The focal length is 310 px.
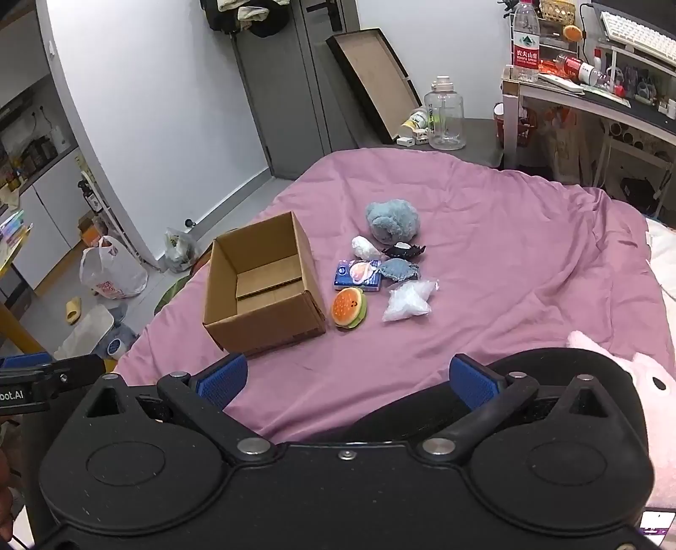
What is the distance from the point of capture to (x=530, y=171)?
96.7 cm

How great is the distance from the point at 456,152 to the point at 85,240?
1.999 m

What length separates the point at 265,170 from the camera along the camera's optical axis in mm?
1797

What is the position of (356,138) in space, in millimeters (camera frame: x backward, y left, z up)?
(-901, -29, 429)

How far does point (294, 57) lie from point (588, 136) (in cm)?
125.9

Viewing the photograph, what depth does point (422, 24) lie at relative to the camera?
84.4cm

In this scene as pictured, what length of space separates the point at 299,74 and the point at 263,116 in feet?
1.287

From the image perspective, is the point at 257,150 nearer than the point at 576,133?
No

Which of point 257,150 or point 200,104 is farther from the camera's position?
point 257,150

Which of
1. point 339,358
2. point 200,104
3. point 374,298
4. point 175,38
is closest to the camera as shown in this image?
point 339,358

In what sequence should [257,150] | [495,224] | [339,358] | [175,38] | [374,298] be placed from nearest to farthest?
[339,358], [374,298], [495,224], [175,38], [257,150]

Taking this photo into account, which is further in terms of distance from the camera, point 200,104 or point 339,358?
point 200,104

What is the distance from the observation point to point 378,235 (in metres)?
0.538

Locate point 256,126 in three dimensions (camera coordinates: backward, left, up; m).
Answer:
(-1.625, 0.525, 0.880)

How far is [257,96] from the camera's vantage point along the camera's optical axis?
147.0 centimetres

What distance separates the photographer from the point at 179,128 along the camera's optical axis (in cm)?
122.8

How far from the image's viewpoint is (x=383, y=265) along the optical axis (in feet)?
1.565

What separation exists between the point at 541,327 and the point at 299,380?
332 mm

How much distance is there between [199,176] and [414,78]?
111.6 centimetres

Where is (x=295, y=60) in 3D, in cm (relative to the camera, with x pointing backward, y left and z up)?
(-120.4, 24.4, 101.9)

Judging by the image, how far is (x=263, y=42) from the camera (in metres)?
1.184

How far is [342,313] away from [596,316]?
14.90 inches

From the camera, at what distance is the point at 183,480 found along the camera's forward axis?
4.1cm
